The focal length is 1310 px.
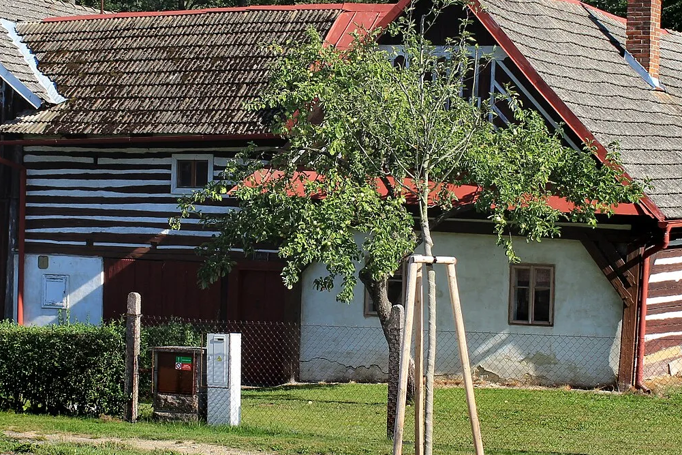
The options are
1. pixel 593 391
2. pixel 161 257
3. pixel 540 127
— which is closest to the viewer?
pixel 540 127

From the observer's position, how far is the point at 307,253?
16.3 meters

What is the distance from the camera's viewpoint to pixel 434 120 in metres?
16.5

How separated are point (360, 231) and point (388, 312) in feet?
5.51

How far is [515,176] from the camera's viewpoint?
16.6 meters

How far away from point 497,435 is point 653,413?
3.76m

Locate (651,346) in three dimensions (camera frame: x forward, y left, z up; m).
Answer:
(22.24, -5.20, -1.99)

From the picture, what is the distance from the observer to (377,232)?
54.2ft

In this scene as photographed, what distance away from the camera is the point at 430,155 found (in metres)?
16.6

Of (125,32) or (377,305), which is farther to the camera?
(125,32)

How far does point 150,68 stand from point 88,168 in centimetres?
240

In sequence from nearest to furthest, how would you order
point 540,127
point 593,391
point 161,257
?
point 540,127 < point 593,391 < point 161,257

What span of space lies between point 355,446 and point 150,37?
14.7 metres

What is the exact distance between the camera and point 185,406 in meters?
16.6

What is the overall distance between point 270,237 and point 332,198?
4.48 ft

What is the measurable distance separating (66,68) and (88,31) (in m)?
1.40

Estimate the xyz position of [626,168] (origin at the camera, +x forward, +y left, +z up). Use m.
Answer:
(21.12, -4.56, 0.94)

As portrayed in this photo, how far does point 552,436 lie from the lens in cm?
1639

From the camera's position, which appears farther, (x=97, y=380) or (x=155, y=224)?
(x=155, y=224)

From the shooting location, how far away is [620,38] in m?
27.9

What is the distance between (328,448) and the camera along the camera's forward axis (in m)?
14.7

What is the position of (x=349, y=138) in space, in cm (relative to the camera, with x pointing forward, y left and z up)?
(1678, -10, 113)

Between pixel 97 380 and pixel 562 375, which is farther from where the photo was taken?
pixel 562 375
